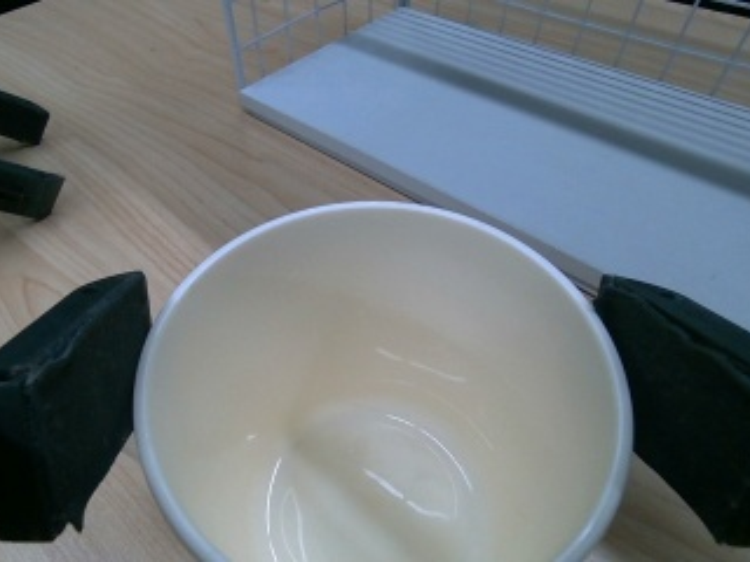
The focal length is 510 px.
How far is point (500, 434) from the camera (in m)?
0.104
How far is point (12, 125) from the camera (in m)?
0.291
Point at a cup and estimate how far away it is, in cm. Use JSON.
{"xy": [357, 291], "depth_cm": 11.5}
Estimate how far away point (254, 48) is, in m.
0.370
